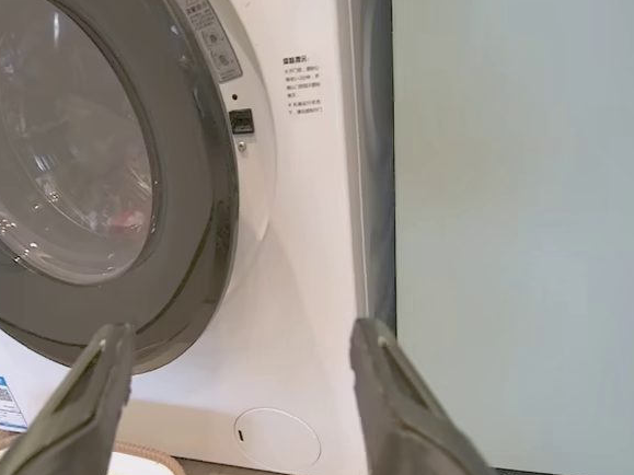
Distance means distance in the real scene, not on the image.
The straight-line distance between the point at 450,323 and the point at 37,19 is 496 mm.
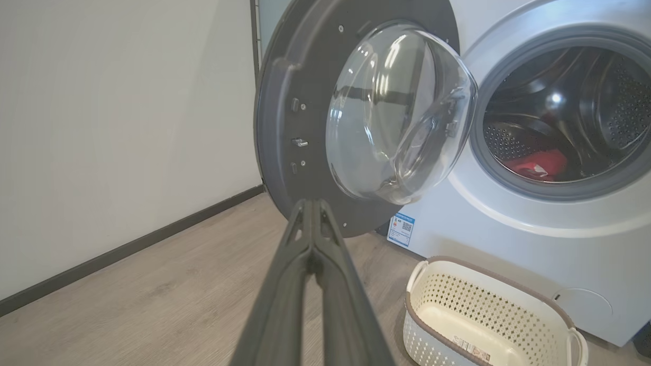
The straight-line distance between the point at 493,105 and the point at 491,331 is 528 mm.
